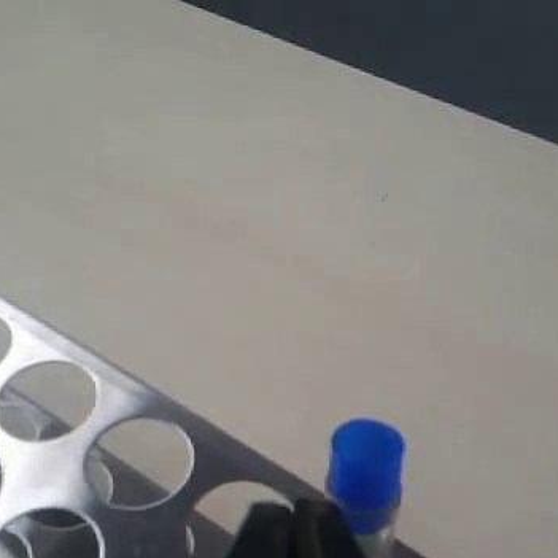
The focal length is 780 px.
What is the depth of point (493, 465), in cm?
26.8
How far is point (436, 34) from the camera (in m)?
0.429
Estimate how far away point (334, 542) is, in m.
0.101
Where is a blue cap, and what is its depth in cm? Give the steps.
Pixel: (368, 449)
Edges: (330, 474), (401, 479)
Apparent span = sqrt((401 - 330)^2 + (479 - 474)^2) = 71 px
Physical span: about 1.1 cm
Distance = focal length * physical span / apparent span = 780 * 1.1 / 71 = 12.1 cm
